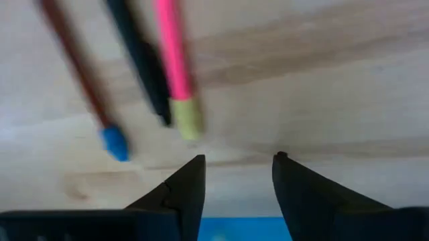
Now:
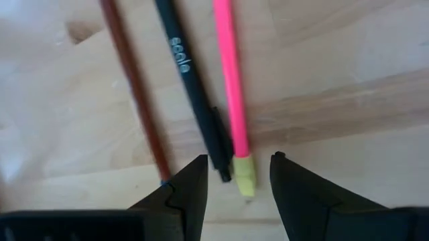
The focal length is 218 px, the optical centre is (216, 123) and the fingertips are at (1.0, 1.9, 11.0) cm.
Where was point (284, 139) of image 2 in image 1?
[226, 78]
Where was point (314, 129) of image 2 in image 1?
[258, 67]
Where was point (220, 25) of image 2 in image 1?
out of view
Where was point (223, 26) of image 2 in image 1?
out of view
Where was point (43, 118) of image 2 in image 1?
out of view
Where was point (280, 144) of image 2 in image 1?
[223, 84]
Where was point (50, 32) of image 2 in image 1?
out of view
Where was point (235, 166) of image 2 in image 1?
[175, 109]
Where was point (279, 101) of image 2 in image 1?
[220, 35]
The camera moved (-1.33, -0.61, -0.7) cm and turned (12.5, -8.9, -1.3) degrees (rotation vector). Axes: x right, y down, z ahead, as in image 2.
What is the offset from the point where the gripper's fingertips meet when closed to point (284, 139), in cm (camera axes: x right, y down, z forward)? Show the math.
Match in image 1: (226, 78)
Lens distortion: small
Without the rotation = (226, 78) rotated by (-12.5, 8.9, 1.3) degrees = (261, 126)
Parallax in x = 261 - 284 = -23 px
Pixels from centre = 261 - 216 = 45 px
Depth = (focal length × move right - pixels from centre × move ahead) / parallax = (218 × (-1.33) - 45 × (-0.7)) / (-23) = (-289.94 - (-31.5)) / (-23) = -258.44 / (-23) = 11.2 cm
Right of the camera = (x - centre x) × depth / focal length = (284 - 216) × 11.2 / 218 = 3.5 cm
Down from the camera = (y - centre y) × depth / focal length = (139 - 123) × 11.2 / 218 = 0.8 cm
From the fingertips = (right, down, depth) - fingertips = (3.5, 0.8, 11.2) - (1.0, 1.9, 11.0) = (2.5, -1.1, 0.2) cm
Would closing now pinch that exact spot? maybe
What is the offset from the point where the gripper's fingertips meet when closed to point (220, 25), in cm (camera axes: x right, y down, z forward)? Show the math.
Match in image 1: out of view, so can't triangulate
Depth by eye ≈ 10.2 cm
Right of the camera = (x - centre x) × depth / focal length = (220 - 216) × 10.2 / 218 = 0.2 cm
Down from the camera = (y - centre y) × depth / focal length = (25 - 123) × 10.2 / 218 = -4.6 cm
From the fingertips = (right, down, depth) - fingertips = (0.2, -4.6, 10.2) - (1.0, 1.9, 11.0) = (-0.8, -6.5, -0.8) cm
Would closing now pinch that exact spot? no
